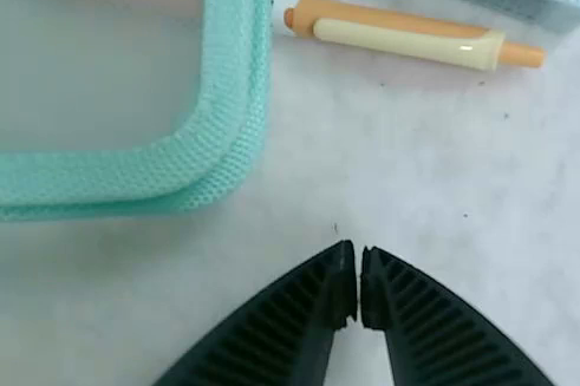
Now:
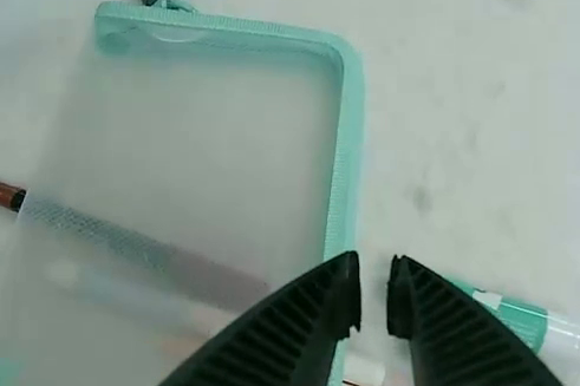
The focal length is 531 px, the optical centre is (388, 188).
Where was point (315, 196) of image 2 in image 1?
out of view
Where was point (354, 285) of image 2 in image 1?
on the gripper
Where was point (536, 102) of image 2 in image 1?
out of view
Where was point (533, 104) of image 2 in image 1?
out of view
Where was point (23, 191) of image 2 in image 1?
out of view
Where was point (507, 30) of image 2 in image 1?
out of view
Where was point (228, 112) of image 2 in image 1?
out of view
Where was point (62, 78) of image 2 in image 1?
out of view
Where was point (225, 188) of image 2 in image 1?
out of view
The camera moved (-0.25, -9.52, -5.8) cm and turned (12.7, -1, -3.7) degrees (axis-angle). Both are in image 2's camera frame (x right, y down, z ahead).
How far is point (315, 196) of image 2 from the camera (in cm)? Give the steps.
In image 1: out of view, so can't triangulate
Depth: about 23.7 cm
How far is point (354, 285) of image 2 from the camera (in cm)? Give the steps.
In image 1: it moves with the camera, so can't triangulate
Depth: about 13.4 cm
